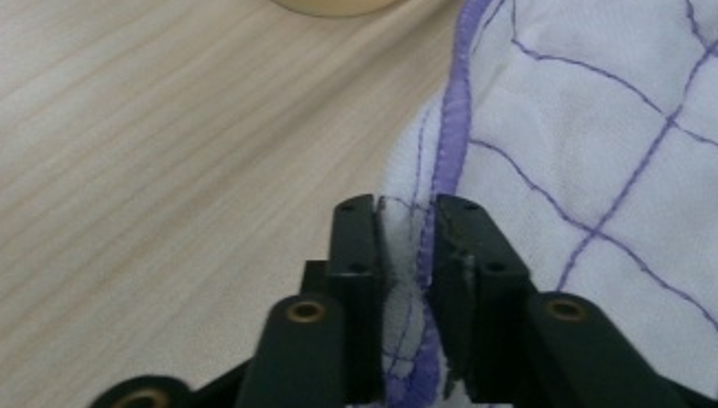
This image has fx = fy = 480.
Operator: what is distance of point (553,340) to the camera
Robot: The camera is 2.4 inches from point (553,340).
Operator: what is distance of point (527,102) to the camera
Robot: The camera is 5.6 inches from point (527,102).
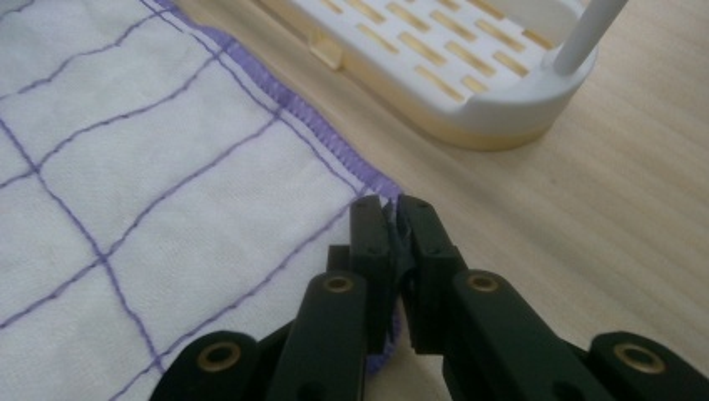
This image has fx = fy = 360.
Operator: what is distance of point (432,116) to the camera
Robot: The camera is 5.0 inches from point (432,116).
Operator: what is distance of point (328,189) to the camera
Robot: The camera is 5.0 inches from point (328,189).
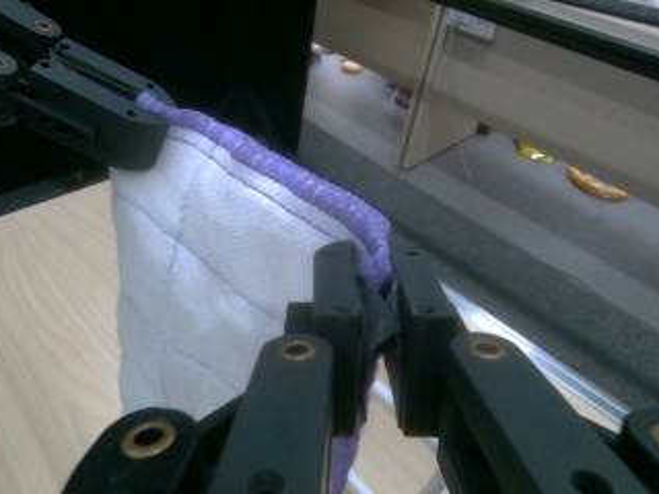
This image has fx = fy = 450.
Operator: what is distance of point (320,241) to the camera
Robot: The camera is 4.3 inches from point (320,241).
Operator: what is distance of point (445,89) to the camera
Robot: The camera is 64.2 inches from point (445,89).
